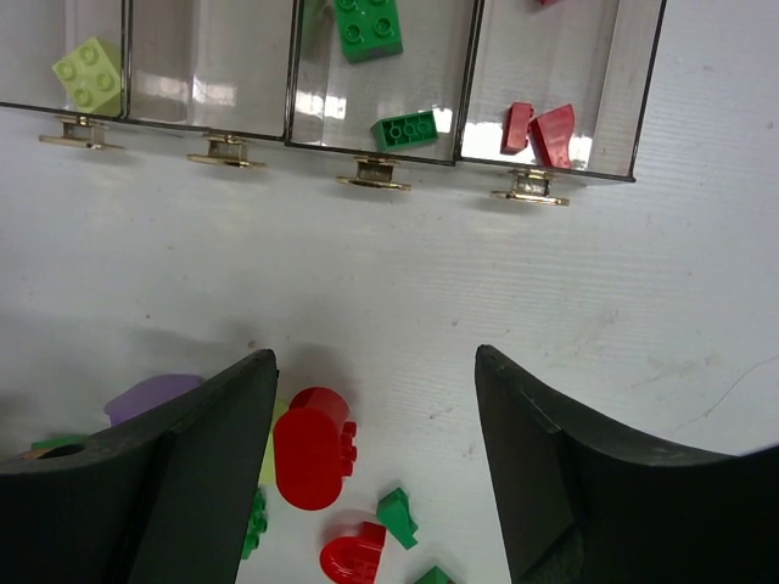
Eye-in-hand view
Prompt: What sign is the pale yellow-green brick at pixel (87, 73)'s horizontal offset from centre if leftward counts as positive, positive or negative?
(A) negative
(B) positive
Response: (B) positive

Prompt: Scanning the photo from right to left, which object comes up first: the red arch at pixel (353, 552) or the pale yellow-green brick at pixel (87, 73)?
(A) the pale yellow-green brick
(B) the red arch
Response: (B) the red arch

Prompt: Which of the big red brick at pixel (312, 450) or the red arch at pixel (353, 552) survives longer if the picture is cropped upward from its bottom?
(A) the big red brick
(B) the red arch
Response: (A) the big red brick

